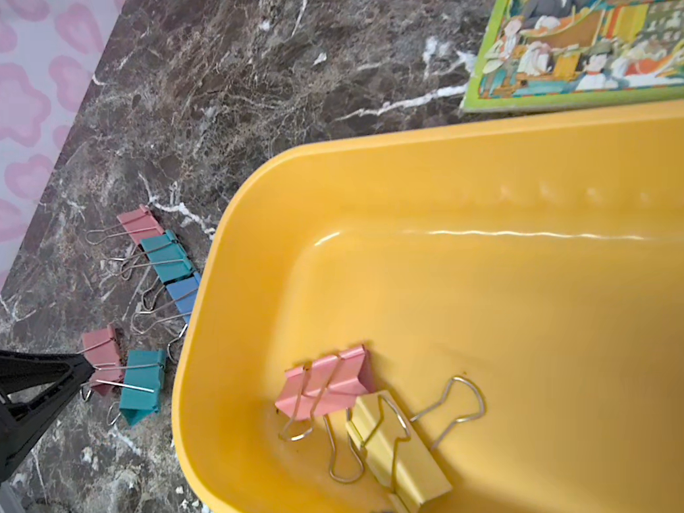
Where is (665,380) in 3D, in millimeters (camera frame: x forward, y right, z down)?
(181, 118, 44)

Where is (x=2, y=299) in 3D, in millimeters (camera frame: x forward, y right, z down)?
(482, -414, 49)

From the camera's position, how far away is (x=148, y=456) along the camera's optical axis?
0.960 feet

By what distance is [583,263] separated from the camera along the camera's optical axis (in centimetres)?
20.8

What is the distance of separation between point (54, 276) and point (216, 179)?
23.9 cm

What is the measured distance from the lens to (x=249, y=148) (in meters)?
0.344

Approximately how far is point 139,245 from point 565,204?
0.293 metres

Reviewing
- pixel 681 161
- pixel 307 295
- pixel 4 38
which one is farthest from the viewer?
pixel 4 38

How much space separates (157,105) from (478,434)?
1.317ft

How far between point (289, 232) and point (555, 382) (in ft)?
0.483

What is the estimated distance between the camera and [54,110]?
1.782 ft

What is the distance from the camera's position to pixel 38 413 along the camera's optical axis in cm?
20.6

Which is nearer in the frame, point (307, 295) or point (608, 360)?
point (608, 360)

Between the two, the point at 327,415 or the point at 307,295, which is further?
the point at 307,295

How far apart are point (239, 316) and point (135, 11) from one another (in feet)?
1.535

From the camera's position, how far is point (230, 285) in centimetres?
23.3

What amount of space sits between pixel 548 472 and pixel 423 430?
0.167 ft

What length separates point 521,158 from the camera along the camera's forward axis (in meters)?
0.185

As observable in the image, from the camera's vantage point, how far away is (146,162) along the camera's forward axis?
0.413 meters

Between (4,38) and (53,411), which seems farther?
(4,38)

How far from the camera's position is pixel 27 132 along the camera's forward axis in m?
0.523

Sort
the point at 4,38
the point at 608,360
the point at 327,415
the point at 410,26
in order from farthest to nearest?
the point at 4,38
the point at 410,26
the point at 327,415
the point at 608,360

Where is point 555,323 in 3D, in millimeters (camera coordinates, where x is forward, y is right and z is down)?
(204, 89, 28)
